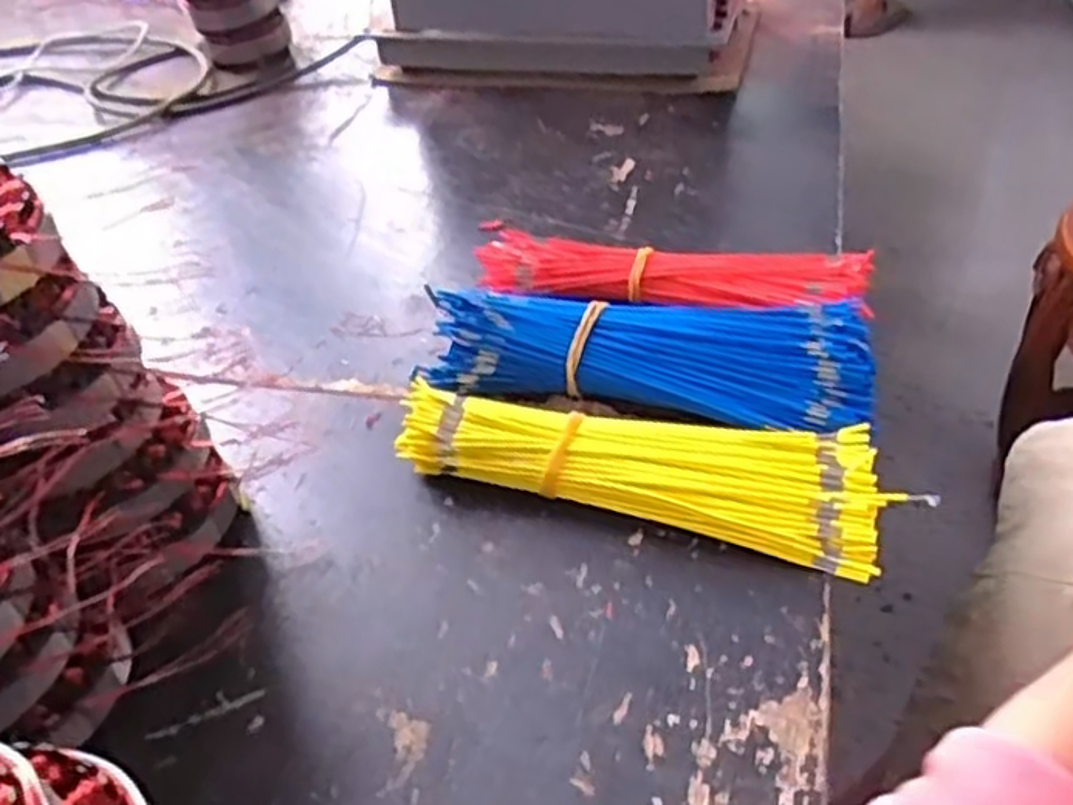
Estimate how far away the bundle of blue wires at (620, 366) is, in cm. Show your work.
Endpoints: (419, 368), (875, 382)
True size ≈ 25.5 cm
Size in the image = √((875 - 419)² + (382 - 368)²) = 456 px
Focal length ≈ 960 px
Distance from the camera = focal length · true size / size in the image = 960 · 25.5 / 456 = 53.7 cm
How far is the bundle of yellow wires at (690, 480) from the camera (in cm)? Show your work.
Endpoints: (412, 378), (913, 501)
True size ≈ 25.9 cm
Size in the image = √((913 - 412)² + (501 - 378)²) = 516 px
Distance from the camera = focal length · true size / size in the image = 960 · 25.9 / 516 = 48.2 cm
